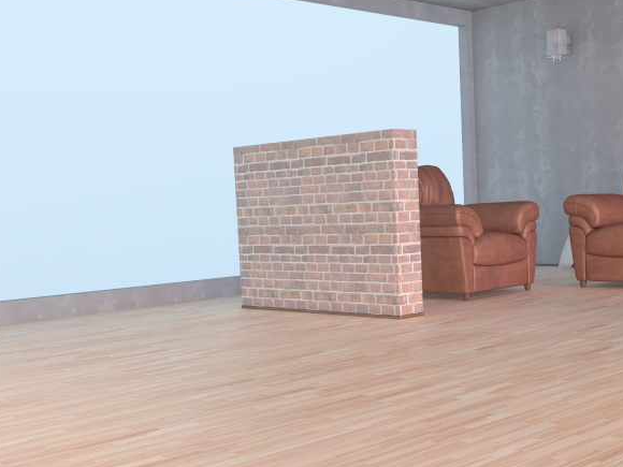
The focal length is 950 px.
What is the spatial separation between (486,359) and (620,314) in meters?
1.55

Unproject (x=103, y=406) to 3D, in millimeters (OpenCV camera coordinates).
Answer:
(-710, 593, 3278)

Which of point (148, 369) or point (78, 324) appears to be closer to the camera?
point (148, 369)

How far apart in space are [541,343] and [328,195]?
6.26ft

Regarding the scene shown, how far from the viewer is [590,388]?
3133 millimetres

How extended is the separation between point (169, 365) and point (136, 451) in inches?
58.1

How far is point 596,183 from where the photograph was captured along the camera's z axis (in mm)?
8409

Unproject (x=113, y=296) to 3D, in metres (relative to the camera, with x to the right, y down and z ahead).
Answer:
(-1.36, 0.44, 6.62)

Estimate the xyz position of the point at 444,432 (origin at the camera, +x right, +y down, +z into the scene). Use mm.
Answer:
(373, 560, 2639)

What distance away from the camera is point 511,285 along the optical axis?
6402 millimetres

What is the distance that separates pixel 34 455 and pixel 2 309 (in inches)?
144

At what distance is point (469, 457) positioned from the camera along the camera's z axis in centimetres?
236

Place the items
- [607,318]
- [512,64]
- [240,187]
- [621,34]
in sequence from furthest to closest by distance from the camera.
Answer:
[512,64] > [621,34] > [240,187] > [607,318]

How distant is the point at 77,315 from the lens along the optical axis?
6418mm

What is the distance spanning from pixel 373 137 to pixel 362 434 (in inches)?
116

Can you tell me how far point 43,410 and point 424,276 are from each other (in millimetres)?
3464

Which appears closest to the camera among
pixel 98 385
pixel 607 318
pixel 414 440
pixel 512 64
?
pixel 414 440

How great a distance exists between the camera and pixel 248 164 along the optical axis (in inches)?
244

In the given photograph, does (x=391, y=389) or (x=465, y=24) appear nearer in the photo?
(x=391, y=389)

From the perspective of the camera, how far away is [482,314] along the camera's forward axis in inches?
211

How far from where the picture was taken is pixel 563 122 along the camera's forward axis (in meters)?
8.64

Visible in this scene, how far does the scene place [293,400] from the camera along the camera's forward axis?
319cm

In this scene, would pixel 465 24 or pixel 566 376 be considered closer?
pixel 566 376
